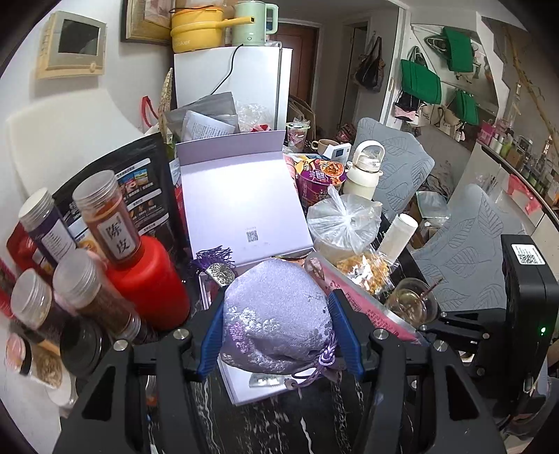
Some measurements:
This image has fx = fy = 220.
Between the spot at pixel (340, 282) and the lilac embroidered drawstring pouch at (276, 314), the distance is 10.4 centimetres.
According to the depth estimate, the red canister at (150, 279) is 24.0 centimetres from the camera.
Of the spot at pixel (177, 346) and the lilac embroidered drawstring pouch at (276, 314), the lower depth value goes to the spot at pixel (177, 346).
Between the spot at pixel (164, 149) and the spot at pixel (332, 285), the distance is 30.8 centimetres.
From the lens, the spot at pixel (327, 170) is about 54.8 centimetres away.
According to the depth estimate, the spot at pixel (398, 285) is 29.8 centimetres from the camera.
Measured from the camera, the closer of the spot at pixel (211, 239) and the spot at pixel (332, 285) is the spot at pixel (332, 285).
